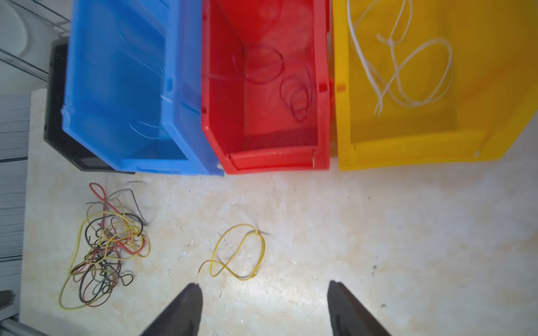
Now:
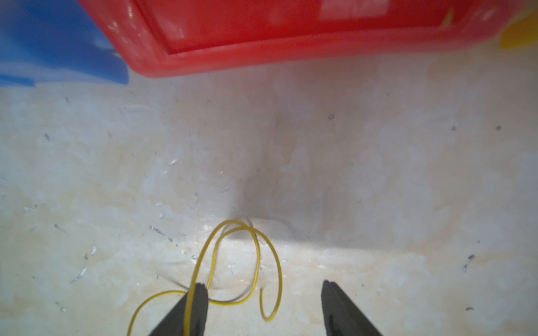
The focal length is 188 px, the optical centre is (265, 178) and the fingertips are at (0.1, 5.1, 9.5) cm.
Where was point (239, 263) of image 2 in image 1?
[253, 256]
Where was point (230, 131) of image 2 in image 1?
[255, 193]
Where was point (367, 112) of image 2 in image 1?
[309, 188]
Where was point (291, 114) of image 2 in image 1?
[279, 187]
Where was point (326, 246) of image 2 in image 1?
[295, 251]
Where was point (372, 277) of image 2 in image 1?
[322, 274]
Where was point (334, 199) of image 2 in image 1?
[298, 226]
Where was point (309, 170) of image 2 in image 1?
[287, 211]
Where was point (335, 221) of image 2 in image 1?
[299, 237]
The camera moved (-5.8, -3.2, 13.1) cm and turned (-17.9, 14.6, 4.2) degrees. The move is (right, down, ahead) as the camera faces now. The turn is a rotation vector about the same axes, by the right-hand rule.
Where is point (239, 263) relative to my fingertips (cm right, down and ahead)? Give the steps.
Match in image 1: (253, 256)
Lens distortion: small
With the camera's turn undone = (253, 256) rotated by (17.9, -14.6, -4.2) degrees = (209, 197)
Shift in y = 197 − 263 = -66 px
Pixels from centre = 197 − 178 = 19 px
Depth = (focal length × move down − pixels from centre × move ahead) / shift = (188 × (-3.2) − 19 × 13.1) / (-66) = (-601.6 − 248.9) / (-66) = -850.5 / (-66) = 12.9 cm
Right of the camera ≈ -1.8 cm
Down from the camera ≈ 5.4 cm
Offset = (right, down, depth) − fingertips = (-1.8, 5.4, 12.9) − (0.1, 5.1, 9.5) = (-1.9, 0.3, 3.4) cm
Would closing now pinch that exact spot? no
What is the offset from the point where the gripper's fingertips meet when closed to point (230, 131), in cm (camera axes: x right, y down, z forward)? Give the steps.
Match in image 1: (255, 193)
Lens distortion: small
With the camera's turn undone = (255, 193) rotated by (17.9, -14.6, -4.2) degrees = (203, 135)
Shift in x = 203 − 230 = -27 px
Pixels from centre = 203 − 265 = -62 px
Depth = (focal length × move right − pixels from centre × move ahead) / shift = (188 × (-5.8) − (-62) × 13.1) / (-27) = (-1090.4 − (-812.2)) / (-27) = -278.2 / (-27) = 10.3 cm
Right of the camera ≈ -1.9 cm
Down from the camera ≈ -2.4 cm
Offset = (right, down, depth) − fingertips = (-1.9, -2.4, 10.3) − (0.1, 5.1, 9.5) = (-2.0, -7.5, 0.8) cm
Would closing now pinch that exact spot? no
